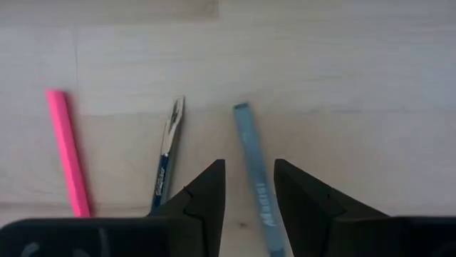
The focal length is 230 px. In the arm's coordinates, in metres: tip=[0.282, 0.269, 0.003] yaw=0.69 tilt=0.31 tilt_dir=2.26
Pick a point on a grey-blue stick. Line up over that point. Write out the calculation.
Grey-blue stick: at (251, 164)
Spot straight below the gripper: (249, 167)
Offset right in the picture ~ 0.001 m
Offset up in the picture ~ 0.001 m
Picture right, in the arm's axes = (cos(yaw), sin(yaw)) = (cos(0.69), sin(0.69)) = (0.771, 0.637)
Picture up, in the arm's axes = (-sin(yaw), cos(yaw)) = (-0.637, 0.771)
Move = offset right * picture right + offset up * picture up = 0.001 * (0.771, 0.637) + 0.001 * (-0.637, 0.771) = (0.000, 0.001) m
Target = tip + move = (0.282, 0.269) + (0.000, 0.001) = (0.282, 0.270) m
Length of the move = sqrt(0.000**2 + 0.001**2) = 0.001 m
Lined up already (within 0.02 m)? 0.001 < 0.02, so yes
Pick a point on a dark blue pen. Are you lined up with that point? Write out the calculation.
Dark blue pen: at (167, 153)
Spot straight below the gripper: (249, 167)
Offset right in the picture ~ -0.043 m
Offset up in the picture ~ 0.007 m
Picture right, in the arm's axes = (cos(yaw), sin(yaw)) = (cos(0.69), sin(0.69)) = (0.771, 0.637)
Picture up, in the arm's axes = (-sin(yaw), cos(yaw)) = (-0.637, 0.771)
Move = offset right * picture right + offset up * picture up = -0.043 * (0.771, 0.637) + 0.007 * (-0.637, 0.771) = (-0.038, -0.022) m
Target = tip + move = (0.282, 0.269) + (-0.038, -0.022) = (0.244, 0.247) m
Length of the move = sqrt((-0.038)**2 + (-0.022)**2) = 0.044 m
Lined up (within 0.02 m)? 0.044 >= 0.02, so no
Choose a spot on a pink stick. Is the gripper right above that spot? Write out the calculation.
Pink stick: at (68, 153)
Spot straight below the gripper: (249, 167)
Offset right in the picture ~ -0.094 m
Offset up in the picture ~ 0.007 m
Picture right, in the arm's axes = (cos(yaw), sin(yaw)) = (cos(0.69), sin(0.69)) = (0.771, 0.637)
Picture up, in the arm's axes = (-sin(yaw), cos(yaw)) = (-0.637, 0.771)
Move = offset right * picture right + offset up * picture up = -0.094 * (0.771, 0.637) + 0.007 * (-0.637, 0.771) = (-0.077, -0.054) m
Target = tip + move = (0.282, 0.269) + (-0.077, -0.054) = (0.205, 0.215) m
Length of the move = sqrt((-0.077)**2 + (-0.054)**2) = 0.094 m
Lined up (within 0.02 m)? 0.094 >= 0.02, so no
